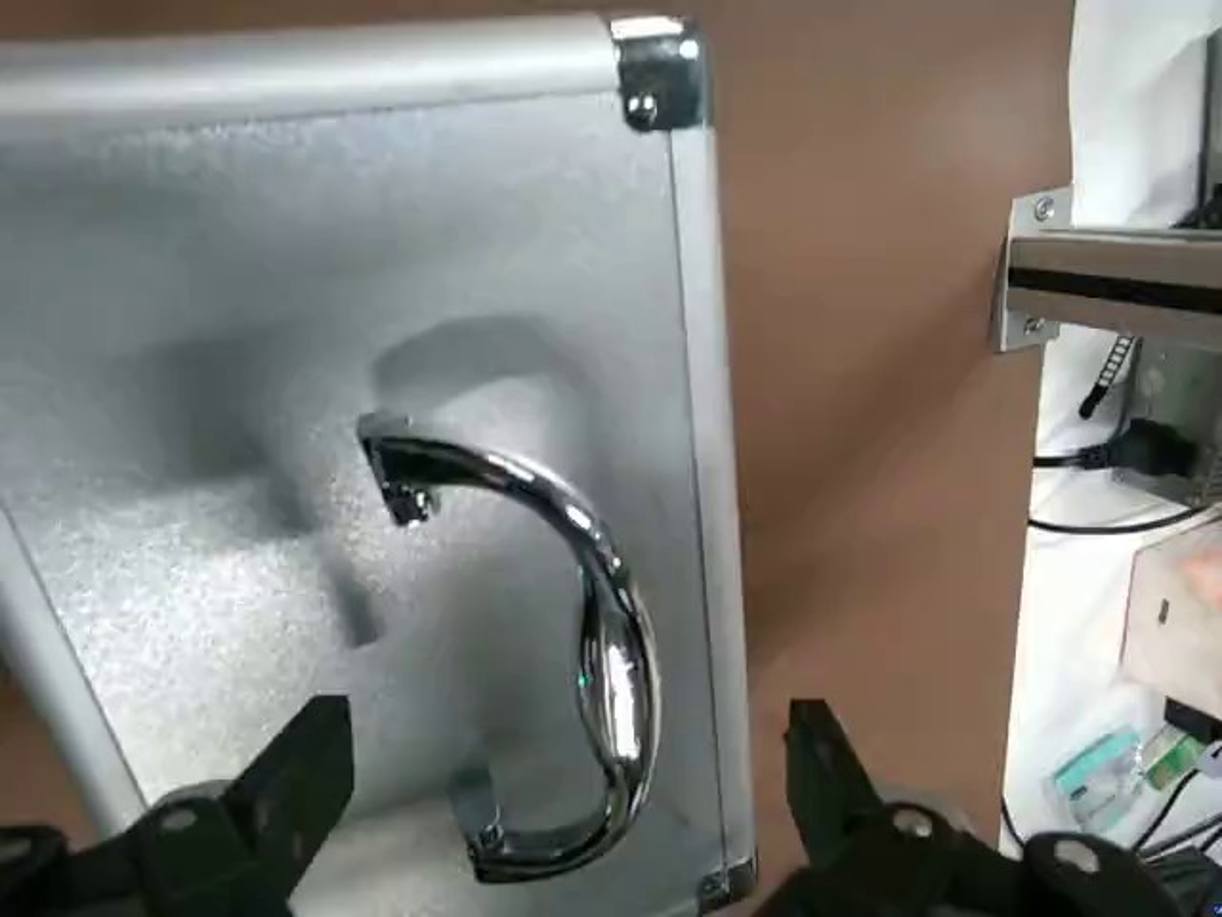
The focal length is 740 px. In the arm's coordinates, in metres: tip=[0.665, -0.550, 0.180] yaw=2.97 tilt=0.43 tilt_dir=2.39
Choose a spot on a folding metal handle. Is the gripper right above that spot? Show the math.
Folding metal handle: at (594, 633)
Spot straight below the gripper: (550, 658)
Error right in the picture ≈ 0.007 m
Error up in the picture ≈ 0.013 m
Picture right, in the arm's axes = (cos(yaw), sin(yaw)) = (cos(2.97), sin(2.97)) = (-0.985, 0.171)
Picture up, in the arm's axes = (-sin(yaw), cos(yaw)) = (-0.171, -0.985)
Move = error right × picture right + error up × picture up = 0.007 × (-0.985, 0.171) + 0.013 × (-0.171, -0.985) = (-0.009, -0.012) m
New position = tip + move = (0.665, -0.550) + (-0.009, -0.012) = (0.656, -0.562) m
Length of the move = √((-0.009)² + (-0.012)²) = 0.015 m
Lined up (within 0.02 m)? 0.015 < 0.02, so yes
